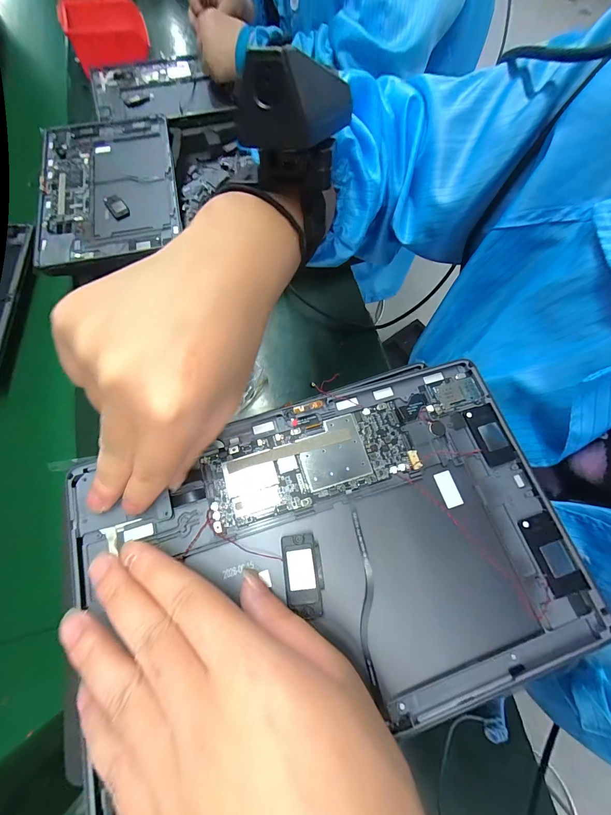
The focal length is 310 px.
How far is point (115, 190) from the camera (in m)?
0.401
